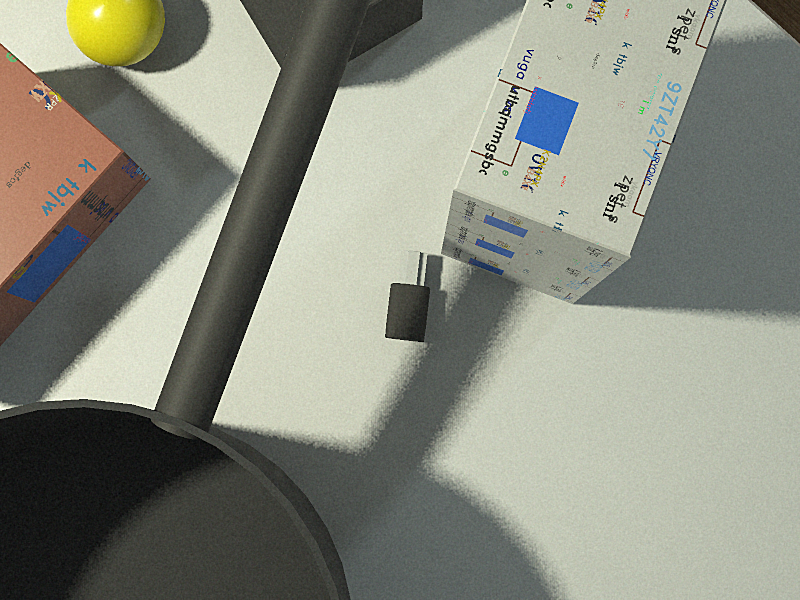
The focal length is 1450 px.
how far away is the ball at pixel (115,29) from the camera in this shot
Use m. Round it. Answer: 0.62 meters
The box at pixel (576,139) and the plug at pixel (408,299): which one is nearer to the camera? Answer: The box
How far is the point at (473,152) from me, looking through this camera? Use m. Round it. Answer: 0.48 meters
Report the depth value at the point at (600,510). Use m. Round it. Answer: 0.64 meters
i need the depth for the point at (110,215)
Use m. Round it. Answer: 0.64 meters
